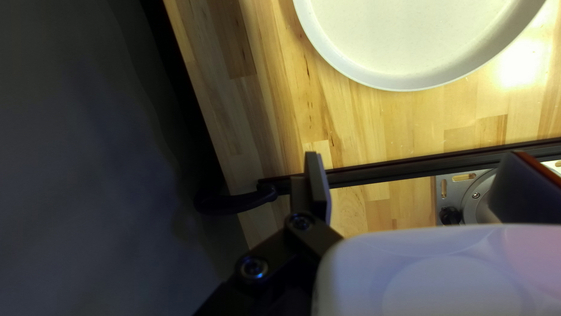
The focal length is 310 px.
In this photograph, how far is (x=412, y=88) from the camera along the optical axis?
34.8 centimetres

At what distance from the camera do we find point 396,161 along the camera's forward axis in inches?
16.04

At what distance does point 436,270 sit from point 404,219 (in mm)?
412

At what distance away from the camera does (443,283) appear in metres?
0.07

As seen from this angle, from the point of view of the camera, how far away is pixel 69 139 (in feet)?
1.07

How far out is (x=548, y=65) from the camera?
13.21 inches

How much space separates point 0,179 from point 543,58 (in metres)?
0.54

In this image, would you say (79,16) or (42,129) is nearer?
(42,129)

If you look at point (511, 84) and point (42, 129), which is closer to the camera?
point (42, 129)

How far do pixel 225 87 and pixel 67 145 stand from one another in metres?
0.18

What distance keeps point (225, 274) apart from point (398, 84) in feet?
1.48

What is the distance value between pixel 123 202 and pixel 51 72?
6.33 inches

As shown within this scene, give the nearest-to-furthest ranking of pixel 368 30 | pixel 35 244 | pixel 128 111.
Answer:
pixel 35 244, pixel 368 30, pixel 128 111

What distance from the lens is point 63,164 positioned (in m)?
0.32

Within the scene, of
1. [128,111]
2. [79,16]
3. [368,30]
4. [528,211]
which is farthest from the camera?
[128,111]

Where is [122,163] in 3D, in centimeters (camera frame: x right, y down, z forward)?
(-19.8, -0.2, 39.3)

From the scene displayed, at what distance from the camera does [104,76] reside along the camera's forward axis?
0.38 m

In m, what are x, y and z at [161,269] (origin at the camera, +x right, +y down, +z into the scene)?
(-0.164, 0.144, 0.431)

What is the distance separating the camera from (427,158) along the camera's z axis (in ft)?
1.31

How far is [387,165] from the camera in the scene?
0.41 meters

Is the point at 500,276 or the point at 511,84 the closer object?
the point at 500,276

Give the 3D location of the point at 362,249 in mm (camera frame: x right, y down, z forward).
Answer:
(20, 20, 75)

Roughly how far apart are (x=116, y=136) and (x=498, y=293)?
1.363 ft
